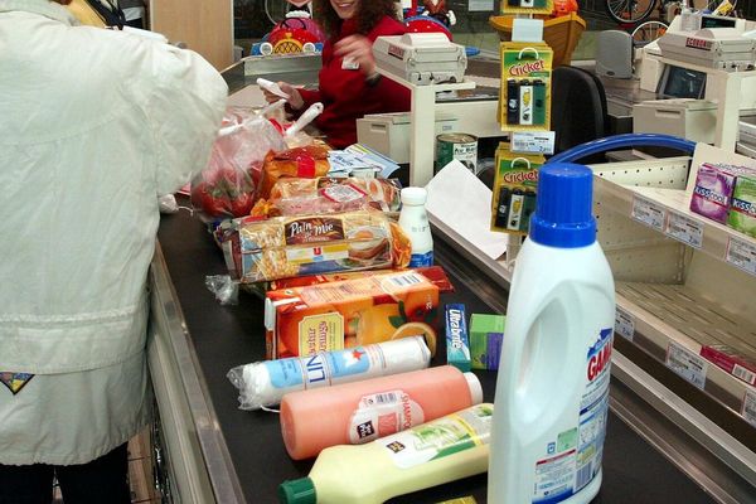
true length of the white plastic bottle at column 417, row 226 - 0.1m
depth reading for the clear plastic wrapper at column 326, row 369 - 1.6m
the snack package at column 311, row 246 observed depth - 1.8m
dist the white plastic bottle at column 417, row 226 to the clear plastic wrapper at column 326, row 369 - 0.4m
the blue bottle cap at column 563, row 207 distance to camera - 1.3m
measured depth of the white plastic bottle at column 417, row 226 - 1.9m
